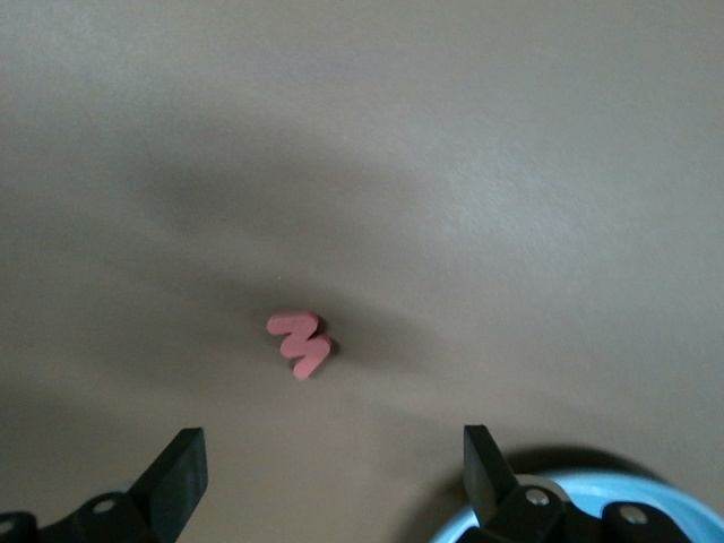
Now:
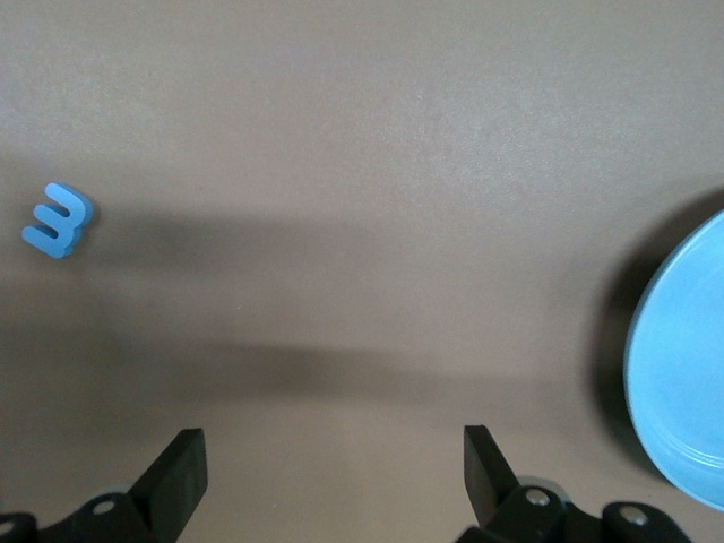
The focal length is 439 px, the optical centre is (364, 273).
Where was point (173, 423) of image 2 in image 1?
out of view
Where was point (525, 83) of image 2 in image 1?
[387, 297]
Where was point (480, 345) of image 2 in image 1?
[281, 519]
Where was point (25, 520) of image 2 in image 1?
on the gripper
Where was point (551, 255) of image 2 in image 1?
[371, 460]
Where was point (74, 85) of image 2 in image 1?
out of view
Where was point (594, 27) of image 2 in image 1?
[468, 267]
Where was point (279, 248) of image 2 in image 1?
[105, 375]
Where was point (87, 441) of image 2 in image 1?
out of view
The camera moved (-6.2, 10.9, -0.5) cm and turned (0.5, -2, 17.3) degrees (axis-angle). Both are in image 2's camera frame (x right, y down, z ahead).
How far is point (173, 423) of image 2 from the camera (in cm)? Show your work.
Same point in image 1: out of view, so can't triangulate
Depth ≈ 26.3 cm
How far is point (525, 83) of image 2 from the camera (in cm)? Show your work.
Same point in image 1: (387, 297)
Lens distortion: small
Corrected for the turn = (387, 297) rotated by (-0.5, 2, -17.3) degrees = (409, 291)
Parallax in y = 291 − 83 = 208 px
Pixels from centre = 291 − 273 = 18 px
Depth = (focal length × move down − pixels from centre × move ahead) / parallax = (439 × 10.9 − 18 × (-0.5)) / 208 = (4785.1 − (-9)) / 208 = 4794.1 / 208 = 23.0 cm
